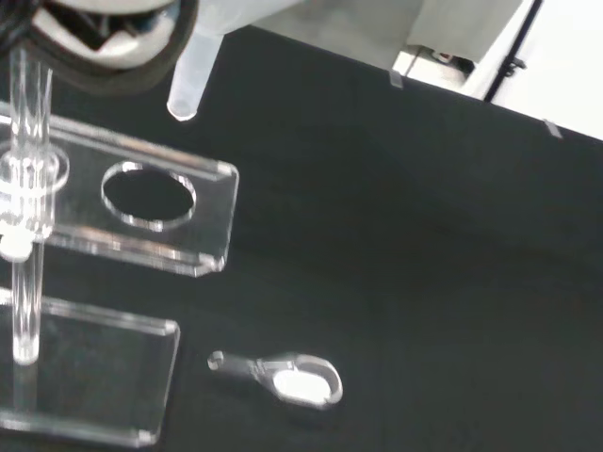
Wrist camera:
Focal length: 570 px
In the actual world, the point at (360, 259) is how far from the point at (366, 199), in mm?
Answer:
Just about 96 mm.
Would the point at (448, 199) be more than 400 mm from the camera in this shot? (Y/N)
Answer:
Y
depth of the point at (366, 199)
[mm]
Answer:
Estimated at 657 mm.
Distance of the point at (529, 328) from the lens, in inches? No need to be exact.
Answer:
24 in.
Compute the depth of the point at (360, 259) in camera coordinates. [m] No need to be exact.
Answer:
That's 0.59 m.
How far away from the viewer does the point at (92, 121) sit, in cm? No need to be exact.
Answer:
It's 59 cm away.
